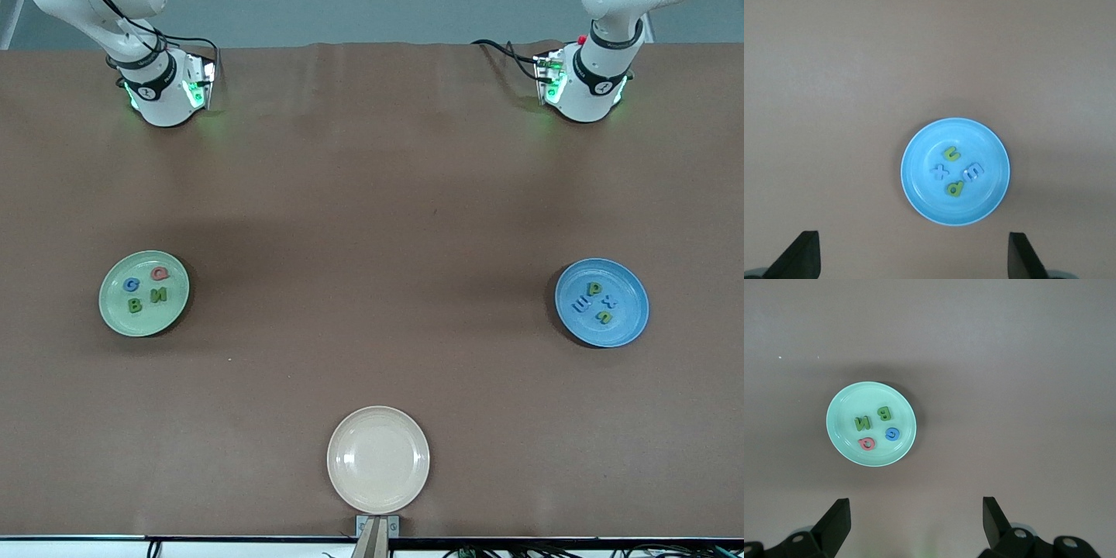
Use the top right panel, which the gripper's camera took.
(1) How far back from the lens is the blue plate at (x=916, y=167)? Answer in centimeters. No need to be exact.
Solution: 60 centimeters
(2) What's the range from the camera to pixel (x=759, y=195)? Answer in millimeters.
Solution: 612 millimeters
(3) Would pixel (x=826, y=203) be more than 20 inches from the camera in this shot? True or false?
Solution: True
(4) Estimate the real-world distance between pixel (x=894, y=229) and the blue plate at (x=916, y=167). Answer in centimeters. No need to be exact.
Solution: 13 centimeters
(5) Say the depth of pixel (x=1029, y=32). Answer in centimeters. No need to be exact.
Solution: 59 centimeters
